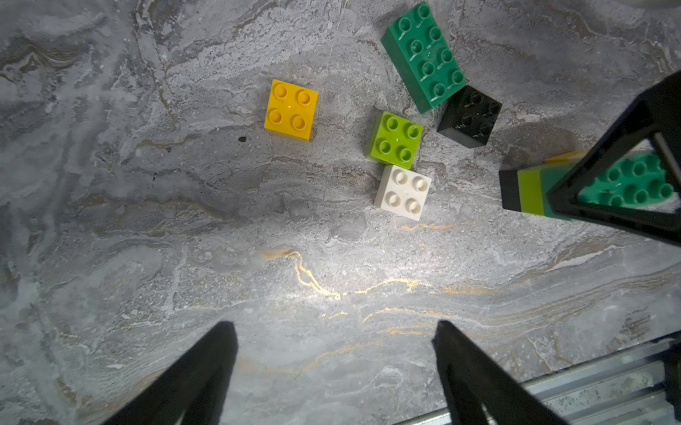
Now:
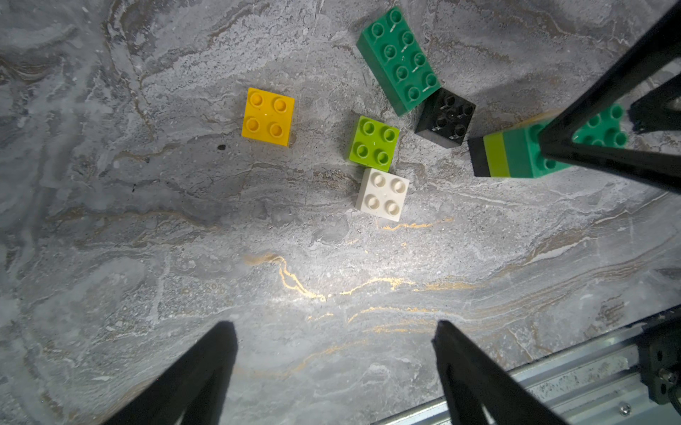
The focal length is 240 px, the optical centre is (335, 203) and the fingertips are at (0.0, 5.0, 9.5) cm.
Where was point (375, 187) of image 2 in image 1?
[397, 185]
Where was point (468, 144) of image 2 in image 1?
[491, 145]
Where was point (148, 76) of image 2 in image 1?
[173, 66]
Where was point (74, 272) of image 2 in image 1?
[93, 258]
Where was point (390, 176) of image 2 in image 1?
[412, 174]
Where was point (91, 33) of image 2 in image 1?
[119, 21]
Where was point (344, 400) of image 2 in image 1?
[355, 402]
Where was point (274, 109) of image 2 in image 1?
[298, 102]
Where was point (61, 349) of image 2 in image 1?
[77, 334]
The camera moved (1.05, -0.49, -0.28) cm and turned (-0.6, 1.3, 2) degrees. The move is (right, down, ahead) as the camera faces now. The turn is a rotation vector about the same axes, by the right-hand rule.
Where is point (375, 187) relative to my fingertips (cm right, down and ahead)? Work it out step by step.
Same point in image 1: (397, 185)
Lens distortion: small
Corrected for the turn = (397, 185) rotated by (0.6, -1.3, -2) degrees = (391, 181)
Parallax in x = 391 - 375 = 16 px
Pixels from centre = 391 - 335 = 56 px
Depth = (focal length * move right - pixels from centre * move ahead) / parallax = (240 * 1.05 - 56 * (-0.28)) / 16 = (252 - (-15.68)) / 16 = 267.68 / 16 = 16.7 cm
Right of the camera = (x - centre x) * depth / focal length = (375 - 335) * 16.7 / 240 = 2.8 cm
Down from the camera = (y - centre y) * depth / focal length = (187 - 203) * 16.7 / 240 = -1.1 cm
From the fingertips = (right, down, depth) - fingertips = (2.8, -1.1, 16.7) - (0.0, 5.0, 9.5) = (2.8, -6.1, 7.2) cm
Between the fingers? no
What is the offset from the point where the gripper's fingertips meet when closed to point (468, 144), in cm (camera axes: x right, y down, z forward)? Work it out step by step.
Same point in image 1: (491, 145)
Lens distortion: small
Corrected for the turn = (491, 145) rotated by (0.6, -1.3, -2) degrees = (482, 138)
Parallax in x = 482 - 468 = 14 px
Pixels from centre = 482 - 335 = 147 px
Depth = (focal length * move right - pixels from centre * move ahead) / parallax = (240 * 1.05 - 147 * (-0.28)) / 14 = (252 - (-41.16)) / 14 = 293.16 / 14 = 20.9 cm
Right of the camera: about 11.6 cm
Down from the camera: about -4.8 cm
From the fingertips = (right, down, depth) - fingertips = (11.6, -4.8, 20.9) - (0.0, 5.0, 9.5) = (11.6, -9.8, 11.4) cm
Between the fingers? no
